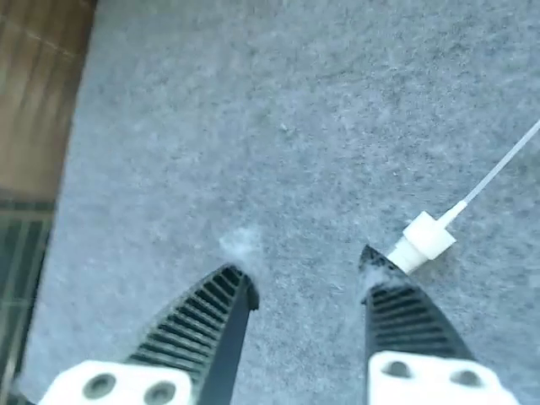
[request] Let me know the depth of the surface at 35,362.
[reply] 39.0 cm
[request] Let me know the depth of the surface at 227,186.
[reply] 29.5 cm
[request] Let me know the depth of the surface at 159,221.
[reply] 32.6 cm
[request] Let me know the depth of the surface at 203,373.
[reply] 8.2 cm
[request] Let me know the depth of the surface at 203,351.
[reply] 8.8 cm
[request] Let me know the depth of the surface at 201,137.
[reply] 31.7 cm
